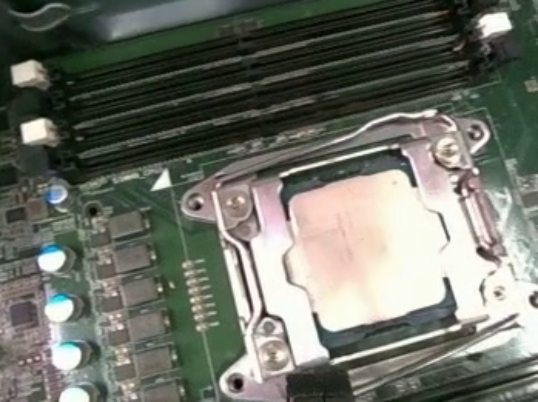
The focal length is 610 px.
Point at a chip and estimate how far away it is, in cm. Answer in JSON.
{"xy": [136, 256], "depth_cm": 18.2}
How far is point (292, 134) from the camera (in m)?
0.201
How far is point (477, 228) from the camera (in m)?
0.188
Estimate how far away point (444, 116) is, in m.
0.200
